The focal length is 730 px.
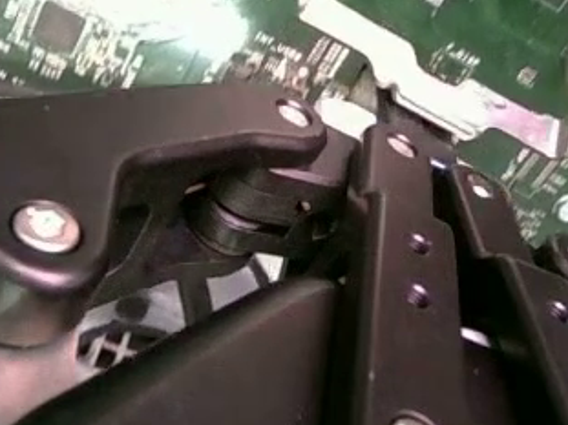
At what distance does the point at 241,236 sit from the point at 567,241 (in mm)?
55

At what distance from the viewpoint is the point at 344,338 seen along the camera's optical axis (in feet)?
0.257

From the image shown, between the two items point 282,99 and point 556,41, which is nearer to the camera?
point 282,99

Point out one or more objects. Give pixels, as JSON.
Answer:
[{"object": "cpu cover", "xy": [479, 99]}]

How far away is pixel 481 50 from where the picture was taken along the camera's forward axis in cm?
18.3

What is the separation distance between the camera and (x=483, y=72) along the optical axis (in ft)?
0.609

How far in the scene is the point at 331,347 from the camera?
0.080 m

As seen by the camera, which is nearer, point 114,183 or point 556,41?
point 114,183

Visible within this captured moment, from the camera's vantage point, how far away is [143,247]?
102mm

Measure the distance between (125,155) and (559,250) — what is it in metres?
0.072

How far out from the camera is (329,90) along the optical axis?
191mm

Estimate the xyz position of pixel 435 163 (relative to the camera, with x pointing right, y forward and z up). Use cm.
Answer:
(2.6, 12.4, 0.9)

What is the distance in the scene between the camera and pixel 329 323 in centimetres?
8.4

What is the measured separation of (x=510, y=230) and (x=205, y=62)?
0.100m

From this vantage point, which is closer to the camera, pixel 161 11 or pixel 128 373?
pixel 128 373

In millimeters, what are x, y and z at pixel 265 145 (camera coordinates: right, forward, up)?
(-2, 104, 10)

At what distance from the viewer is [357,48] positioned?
0.574 feet
